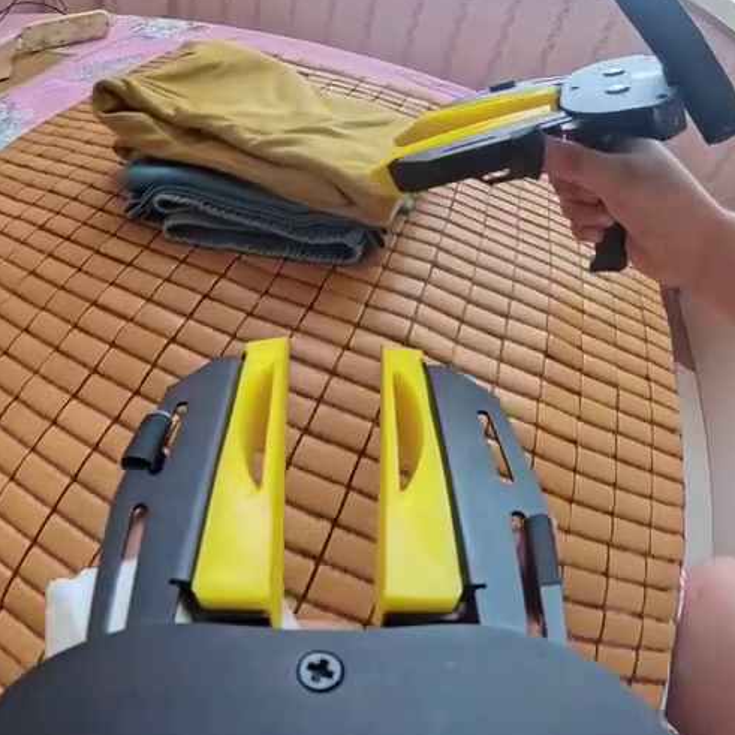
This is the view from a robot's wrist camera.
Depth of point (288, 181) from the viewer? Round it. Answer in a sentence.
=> That's 0.28 m.
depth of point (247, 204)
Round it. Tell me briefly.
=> About 0.30 m.
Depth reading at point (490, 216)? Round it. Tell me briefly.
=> Approximately 0.40 m.
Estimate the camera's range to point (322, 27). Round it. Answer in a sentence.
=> The camera is 0.98 m from point (322, 27).
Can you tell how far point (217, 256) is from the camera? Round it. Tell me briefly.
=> 0.31 m.
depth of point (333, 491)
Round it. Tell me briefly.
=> Roughly 0.23 m.
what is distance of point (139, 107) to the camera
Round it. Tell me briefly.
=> Roughly 0.26 m from the viewpoint.
